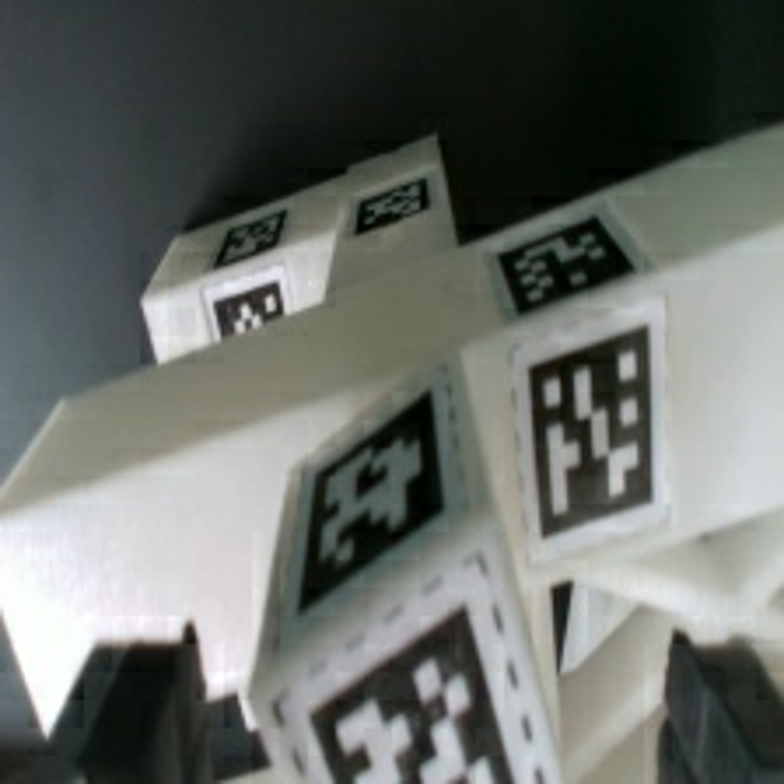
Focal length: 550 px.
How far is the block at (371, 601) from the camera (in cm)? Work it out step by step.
Actual size ~ 2.8 cm
Edges: (268, 625), (510, 571)
Apparent size = sqrt((510 - 268)**2 + (625 - 571)**2) = 248 px
Depth = focal length * actual size / apparent size = 550 * 2.8 / 248 = 6.2 cm
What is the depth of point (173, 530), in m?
0.10
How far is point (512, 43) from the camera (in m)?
0.17
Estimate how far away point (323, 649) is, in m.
0.06
